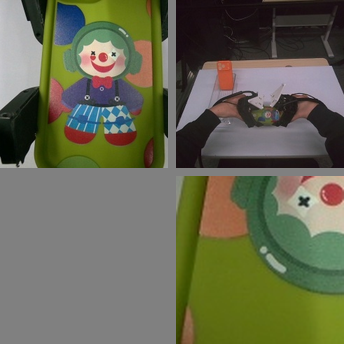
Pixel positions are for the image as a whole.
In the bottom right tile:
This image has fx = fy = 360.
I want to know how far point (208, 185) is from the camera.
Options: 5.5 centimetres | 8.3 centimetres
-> 8.3 centimetres
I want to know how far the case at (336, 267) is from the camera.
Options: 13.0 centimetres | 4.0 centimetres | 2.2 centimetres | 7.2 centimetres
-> 7.2 centimetres
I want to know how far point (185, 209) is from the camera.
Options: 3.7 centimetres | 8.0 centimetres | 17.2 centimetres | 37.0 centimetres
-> 8.0 centimetres
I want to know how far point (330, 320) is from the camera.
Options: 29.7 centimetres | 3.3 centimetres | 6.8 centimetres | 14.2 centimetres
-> 6.8 centimetres
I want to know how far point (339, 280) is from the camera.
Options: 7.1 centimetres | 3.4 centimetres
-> 7.1 centimetres
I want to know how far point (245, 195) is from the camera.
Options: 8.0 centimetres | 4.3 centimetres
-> 8.0 centimetres
